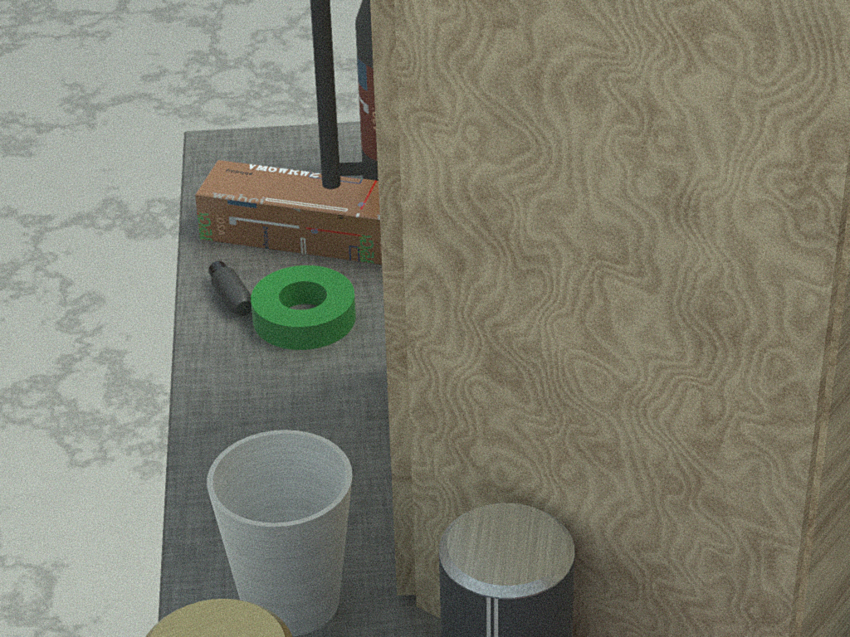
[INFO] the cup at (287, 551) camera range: 102.9 cm
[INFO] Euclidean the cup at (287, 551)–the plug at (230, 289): 31.9 cm
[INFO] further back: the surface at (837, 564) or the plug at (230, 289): the plug at (230, 289)
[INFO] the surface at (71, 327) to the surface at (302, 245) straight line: 137.6 cm
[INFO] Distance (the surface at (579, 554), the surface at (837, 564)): 12.8 cm
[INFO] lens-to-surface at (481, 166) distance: 88.9 cm
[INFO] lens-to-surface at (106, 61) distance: 325.9 cm
